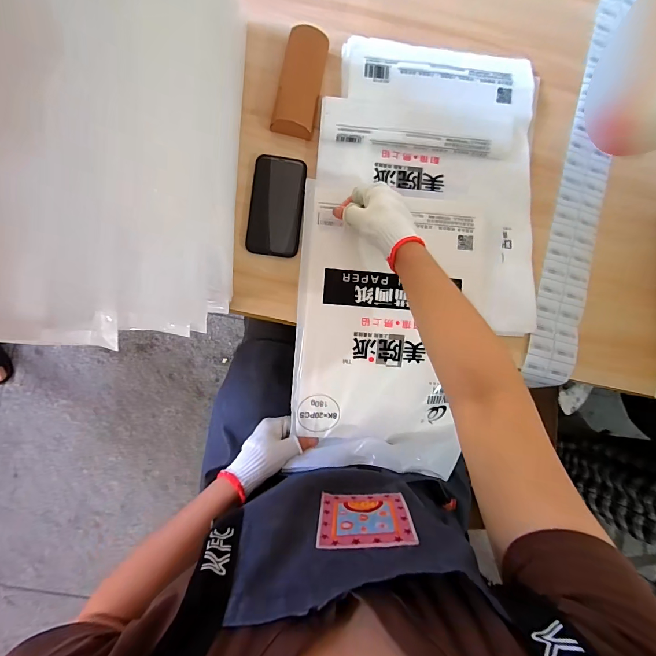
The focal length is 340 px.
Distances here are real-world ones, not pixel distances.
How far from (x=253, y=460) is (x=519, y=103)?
26.48 inches

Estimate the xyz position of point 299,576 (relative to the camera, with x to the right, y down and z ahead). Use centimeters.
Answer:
(-2.0, 17.9, 24.7)

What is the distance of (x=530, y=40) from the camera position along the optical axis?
0.567m

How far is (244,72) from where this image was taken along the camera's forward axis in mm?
507

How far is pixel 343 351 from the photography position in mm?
503

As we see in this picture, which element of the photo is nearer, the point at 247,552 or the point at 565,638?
the point at 565,638

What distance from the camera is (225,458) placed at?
505mm

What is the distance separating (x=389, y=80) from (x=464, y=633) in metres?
0.647

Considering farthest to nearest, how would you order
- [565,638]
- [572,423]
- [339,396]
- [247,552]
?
[572,423] → [339,396] → [247,552] → [565,638]

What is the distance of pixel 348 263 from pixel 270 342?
18.7cm

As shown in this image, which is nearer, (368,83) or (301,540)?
(301,540)

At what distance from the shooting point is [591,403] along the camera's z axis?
1421 mm

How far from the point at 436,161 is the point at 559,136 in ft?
0.737

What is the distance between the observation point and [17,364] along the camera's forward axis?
120.2 cm

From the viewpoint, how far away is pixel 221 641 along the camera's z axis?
206mm

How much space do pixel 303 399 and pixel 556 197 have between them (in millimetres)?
521

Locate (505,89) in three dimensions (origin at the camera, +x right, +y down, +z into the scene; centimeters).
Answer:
(28.0, -37.6, 54.1)

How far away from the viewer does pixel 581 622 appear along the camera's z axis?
194 millimetres

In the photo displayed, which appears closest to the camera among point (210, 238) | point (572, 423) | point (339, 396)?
point (210, 238)

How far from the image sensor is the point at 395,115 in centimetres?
52.8

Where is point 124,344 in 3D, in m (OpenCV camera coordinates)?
(-0.748, 0.060, 1.260)

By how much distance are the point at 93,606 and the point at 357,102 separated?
70.3cm

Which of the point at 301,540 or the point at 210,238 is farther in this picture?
the point at 210,238
